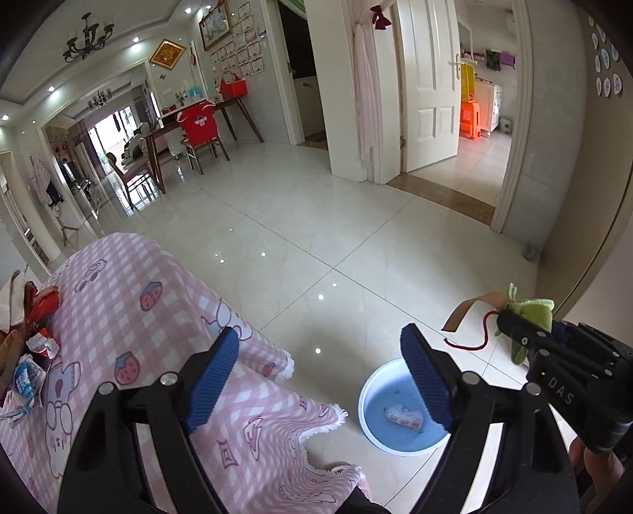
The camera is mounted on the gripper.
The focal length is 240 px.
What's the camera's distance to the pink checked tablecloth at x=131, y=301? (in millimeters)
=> 171
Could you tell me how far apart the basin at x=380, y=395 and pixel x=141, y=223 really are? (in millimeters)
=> 2372
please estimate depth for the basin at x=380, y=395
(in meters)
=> 0.643
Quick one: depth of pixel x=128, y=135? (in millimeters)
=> 3517
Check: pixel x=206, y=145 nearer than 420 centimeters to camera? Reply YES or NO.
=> YES
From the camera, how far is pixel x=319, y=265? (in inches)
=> 45.2
